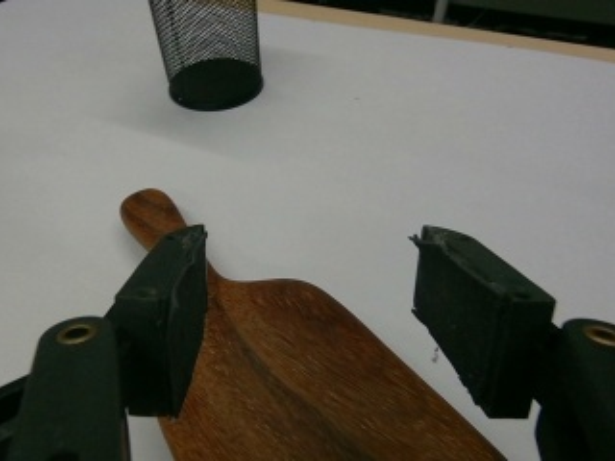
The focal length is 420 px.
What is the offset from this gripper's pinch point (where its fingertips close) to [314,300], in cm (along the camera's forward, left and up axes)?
(5.7, -0.2, -2.2)

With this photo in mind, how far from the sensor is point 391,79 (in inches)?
14.37

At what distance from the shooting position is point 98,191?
10.46 inches

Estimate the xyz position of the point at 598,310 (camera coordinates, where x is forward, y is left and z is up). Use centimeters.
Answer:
(20.8, -13.8, -3.8)

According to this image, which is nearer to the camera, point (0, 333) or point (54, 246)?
point (0, 333)

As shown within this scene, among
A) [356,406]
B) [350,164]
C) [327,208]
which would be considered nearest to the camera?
[356,406]

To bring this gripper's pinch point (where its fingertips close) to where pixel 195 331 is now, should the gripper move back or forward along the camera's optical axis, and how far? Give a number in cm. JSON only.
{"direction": "back", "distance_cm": 2.8}

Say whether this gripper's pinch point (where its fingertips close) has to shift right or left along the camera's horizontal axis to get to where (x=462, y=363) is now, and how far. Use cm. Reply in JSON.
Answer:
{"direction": "right", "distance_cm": 3.0}

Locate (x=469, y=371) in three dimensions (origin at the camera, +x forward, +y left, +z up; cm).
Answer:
(8.0, -3.0, -2.6)

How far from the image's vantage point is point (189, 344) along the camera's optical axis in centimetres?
8.0

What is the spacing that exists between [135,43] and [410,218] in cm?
35.1

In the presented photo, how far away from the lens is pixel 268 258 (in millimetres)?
229

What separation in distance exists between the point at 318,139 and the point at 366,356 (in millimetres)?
188

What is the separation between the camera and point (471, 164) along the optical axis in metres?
0.285

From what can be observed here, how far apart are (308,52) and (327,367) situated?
33.5cm

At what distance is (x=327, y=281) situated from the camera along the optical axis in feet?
0.717

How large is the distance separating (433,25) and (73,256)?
1.531 feet

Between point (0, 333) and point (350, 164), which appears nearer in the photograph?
point (0, 333)

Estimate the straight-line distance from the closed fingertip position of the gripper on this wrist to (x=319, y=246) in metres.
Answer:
0.122

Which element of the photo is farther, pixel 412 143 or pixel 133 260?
pixel 412 143

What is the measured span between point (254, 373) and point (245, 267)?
0.270 feet

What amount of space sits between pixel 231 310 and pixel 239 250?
0.231ft

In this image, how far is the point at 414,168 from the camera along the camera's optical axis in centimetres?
28.2

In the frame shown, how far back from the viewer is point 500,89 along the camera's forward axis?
35.0cm

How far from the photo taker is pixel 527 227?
0.804 feet

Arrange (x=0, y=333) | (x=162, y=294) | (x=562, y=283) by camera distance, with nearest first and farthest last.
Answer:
(x=162, y=294), (x=0, y=333), (x=562, y=283)

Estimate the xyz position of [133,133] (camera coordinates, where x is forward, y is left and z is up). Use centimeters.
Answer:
(31.2, 13.4, 7.5)
